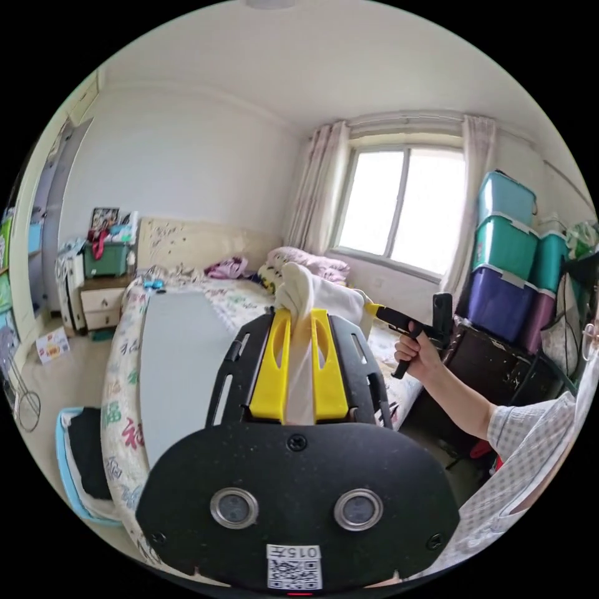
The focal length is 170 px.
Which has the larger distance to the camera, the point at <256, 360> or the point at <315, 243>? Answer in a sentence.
The point at <315, 243> sits farther back.

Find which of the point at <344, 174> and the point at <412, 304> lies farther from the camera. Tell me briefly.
Looks like the point at <344, 174>.

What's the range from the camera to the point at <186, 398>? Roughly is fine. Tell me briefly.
Somewhere near 0.4 m.

